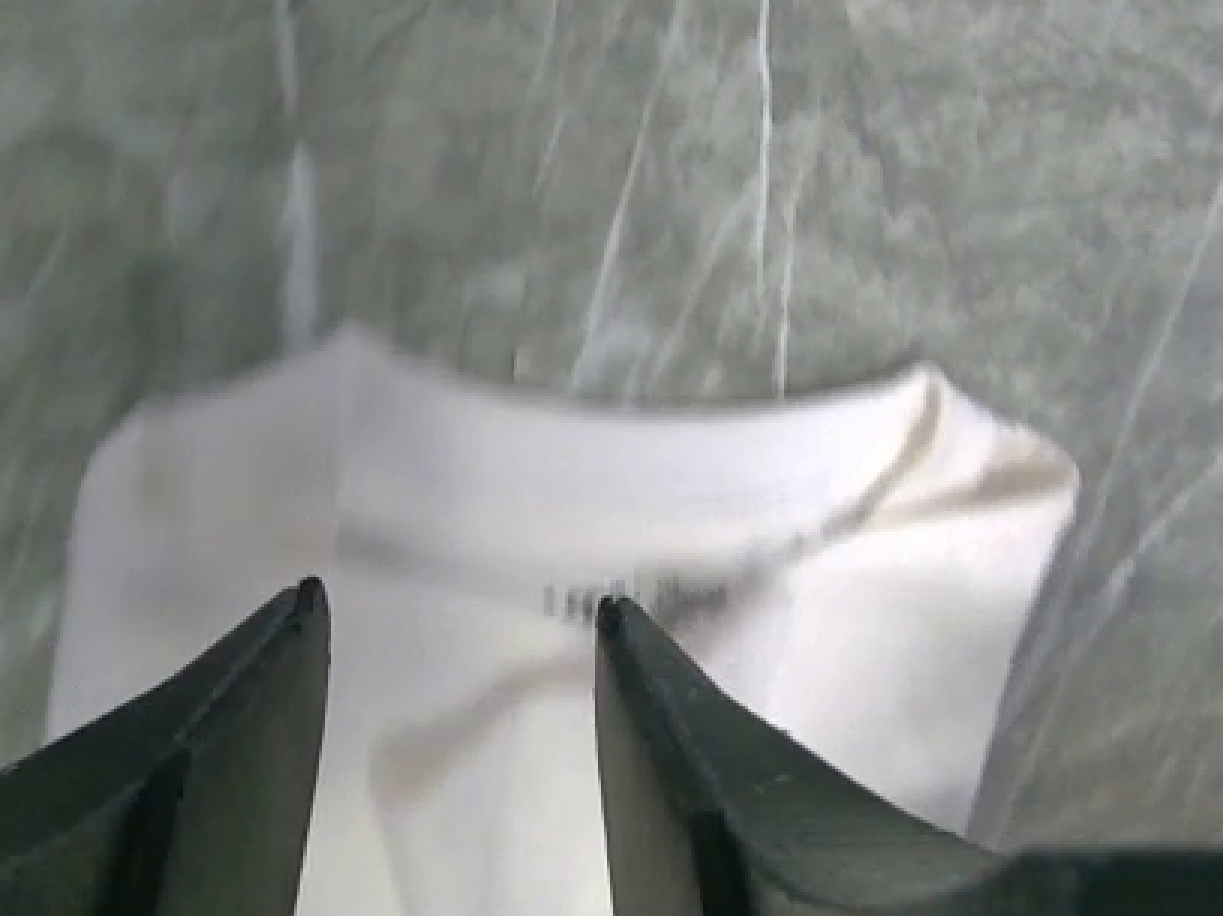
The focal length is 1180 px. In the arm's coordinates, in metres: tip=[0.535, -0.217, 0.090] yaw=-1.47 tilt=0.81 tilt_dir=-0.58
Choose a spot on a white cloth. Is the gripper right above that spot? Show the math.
White cloth: pixel (842, 548)
Spot straight below the gripper: (277, 498)
Error right in the image: about 0.141 m
Error up in the image: about -0.034 m
Image right, in the arm's axes = (cos(yaw), sin(yaw)) = (cos(-1.47), sin(-1.47)) = (0.101, -0.995)
Image up, in the arm's axes = (-sin(yaw), cos(yaw)) = (0.995, 0.101)
Move = error right * image right + error up * image up = 0.141 * (0.101, -0.995) + (-0.034) * (0.995, 0.101) = (-0.020, -0.144) m
Target = tip + move = (0.535, -0.217) + (-0.020, -0.144) = (0.515, -0.361) m
Length of the move = sqrt((-0.020)^2 + (-0.144)^2) = 0.145 m
Lined up (within 0.02 m)? 0.145 >= 0.02, so no
